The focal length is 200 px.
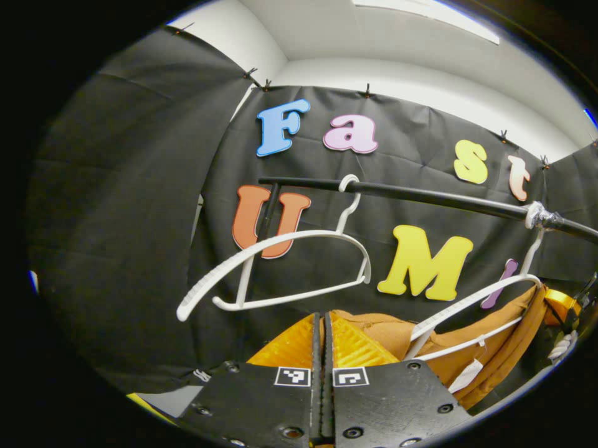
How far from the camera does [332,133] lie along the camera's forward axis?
0.736m

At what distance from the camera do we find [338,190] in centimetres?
24.3

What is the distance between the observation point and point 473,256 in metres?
0.502

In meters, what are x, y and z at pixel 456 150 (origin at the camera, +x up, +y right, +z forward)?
(0.350, 0.619, 0.577)

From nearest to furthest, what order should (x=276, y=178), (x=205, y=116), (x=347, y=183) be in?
(x=347, y=183)
(x=276, y=178)
(x=205, y=116)

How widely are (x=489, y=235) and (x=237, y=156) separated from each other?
1.083 meters

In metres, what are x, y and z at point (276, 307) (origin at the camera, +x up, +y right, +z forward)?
(-0.340, -0.089, 0.668)

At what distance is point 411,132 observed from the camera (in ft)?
2.158

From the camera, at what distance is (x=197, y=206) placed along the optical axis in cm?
75.2

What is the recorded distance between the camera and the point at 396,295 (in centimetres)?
56.6

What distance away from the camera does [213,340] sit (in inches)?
30.07

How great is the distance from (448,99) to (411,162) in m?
0.660

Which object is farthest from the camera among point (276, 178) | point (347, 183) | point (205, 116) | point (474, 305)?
point (205, 116)

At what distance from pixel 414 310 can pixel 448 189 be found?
51.6 centimetres

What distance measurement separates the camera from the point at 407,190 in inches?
7.68

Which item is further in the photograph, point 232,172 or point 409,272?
point 232,172

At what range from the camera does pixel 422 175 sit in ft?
2.038

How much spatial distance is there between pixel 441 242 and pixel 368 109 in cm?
70.6

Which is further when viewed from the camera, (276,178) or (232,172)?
(232,172)

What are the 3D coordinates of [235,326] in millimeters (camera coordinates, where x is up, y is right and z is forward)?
(-491, -289, 728)

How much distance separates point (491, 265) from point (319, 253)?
2.176ft

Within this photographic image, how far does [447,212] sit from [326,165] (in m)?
0.488
